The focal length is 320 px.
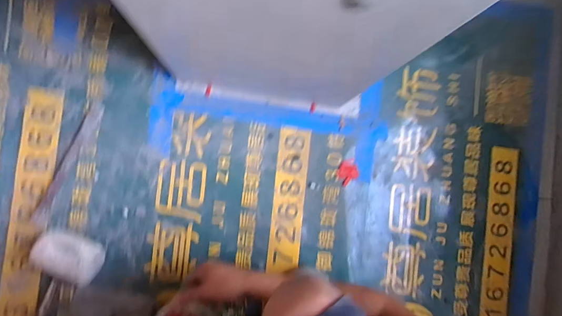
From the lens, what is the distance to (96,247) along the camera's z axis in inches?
23.59

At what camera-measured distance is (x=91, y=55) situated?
2.113ft

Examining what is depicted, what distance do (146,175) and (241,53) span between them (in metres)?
0.305

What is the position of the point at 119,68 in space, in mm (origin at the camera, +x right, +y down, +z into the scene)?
(-317, -177, 647)

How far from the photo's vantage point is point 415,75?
0.708 metres

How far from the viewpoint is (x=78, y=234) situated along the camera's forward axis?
0.628 m

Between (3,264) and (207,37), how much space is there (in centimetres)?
57.2

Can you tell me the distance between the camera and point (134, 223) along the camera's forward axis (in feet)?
2.105

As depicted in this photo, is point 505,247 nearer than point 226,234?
No

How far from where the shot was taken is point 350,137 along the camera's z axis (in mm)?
692

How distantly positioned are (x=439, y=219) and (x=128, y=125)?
69.8 centimetres

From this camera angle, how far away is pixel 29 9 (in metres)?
0.634

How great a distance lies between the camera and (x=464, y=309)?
0.716m

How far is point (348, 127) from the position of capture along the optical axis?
69.3cm

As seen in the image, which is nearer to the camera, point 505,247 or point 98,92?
point 98,92

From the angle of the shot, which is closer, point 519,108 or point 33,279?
point 33,279

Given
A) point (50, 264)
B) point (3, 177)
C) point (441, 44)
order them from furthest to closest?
1. point (441, 44)
2. point (3, 177)
3. point (50, 264)

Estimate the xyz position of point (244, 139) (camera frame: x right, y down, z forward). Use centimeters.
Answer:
(-7.5, -3.8, 66.6)

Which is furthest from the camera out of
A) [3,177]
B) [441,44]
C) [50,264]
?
[441,44]

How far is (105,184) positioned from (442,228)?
725mm

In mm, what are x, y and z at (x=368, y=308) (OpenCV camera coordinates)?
(130, 224, 471)

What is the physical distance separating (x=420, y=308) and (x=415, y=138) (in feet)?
1.242

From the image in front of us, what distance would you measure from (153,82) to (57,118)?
7.61 inches
